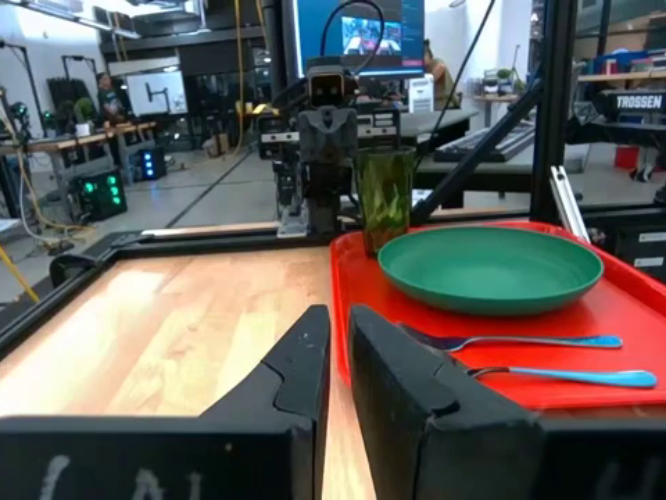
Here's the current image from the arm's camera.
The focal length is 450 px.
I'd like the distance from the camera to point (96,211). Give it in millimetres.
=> The camera sees point (96,211) at a depth of 4405 mm.
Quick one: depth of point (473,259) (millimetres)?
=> Point (473,259) has a depth from the camera of 630 mm.
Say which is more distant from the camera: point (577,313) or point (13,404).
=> Out of point (577,313) and point (13,404), the one further from the camera is point (577,313).
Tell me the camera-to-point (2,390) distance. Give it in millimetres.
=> Looking through the camera, point (2,390) is about 406 mm away.
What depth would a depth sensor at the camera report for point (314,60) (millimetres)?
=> From the viewpoint of this photo, point (314,60) is 624 mm away.
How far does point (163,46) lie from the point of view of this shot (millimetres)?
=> The camera is separated from point (163,46) by 5197 mm.
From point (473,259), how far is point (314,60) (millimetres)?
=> The actual distance between point (473,259) and point (314,60) is close to 351 mm.
